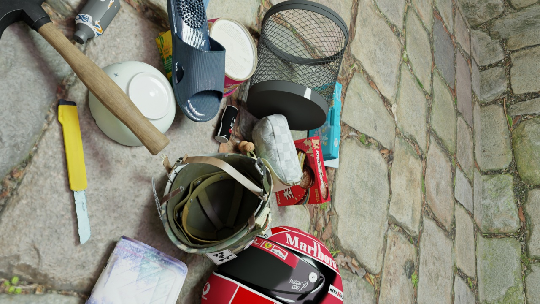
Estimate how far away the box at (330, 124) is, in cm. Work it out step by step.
Endpoints: (336, 82), (332, 167)
Physical size ≈ 24.4 cm
Size in pixels = √((336 - 332)² + (167 - 82)²) = 85 px
Focal length ≈ 390 px
Distance from the camera = focal length × physical size / size in pixels = 390 × 24.4 / 85 = 112.0 cm
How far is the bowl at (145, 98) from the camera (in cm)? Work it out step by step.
Endpoints: (88, 103), (176, 103)
Physical size ≈ 15.3 cm
Size in pixels = 176 - 88 = 88 px
Distance from the camera = focal length × physical size / size in pixels = 390 × 15.3 / 88 = 67.8 cm
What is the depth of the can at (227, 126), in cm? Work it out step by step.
Endpoints: (233, 106), (220, 143)
Physical size ≈ 8.6 cm
Size in pixels = √((233 - 220)² + (143 - 106)²) = 39 px
Distance from the camera = focal length × physical size / size in pixels = 390 × 8.6 / 39 = 86.0 cm
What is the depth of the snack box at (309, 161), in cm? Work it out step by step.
Endpoints: (303, 138), (303, 204)
Physical size ≈ 15.8 cm
Size in pixels = 204 - 138 = 66 px
Distance from the camera = focal length × physical size / size in pixels = 390 × 15.8 / 66 = 93.4 cm
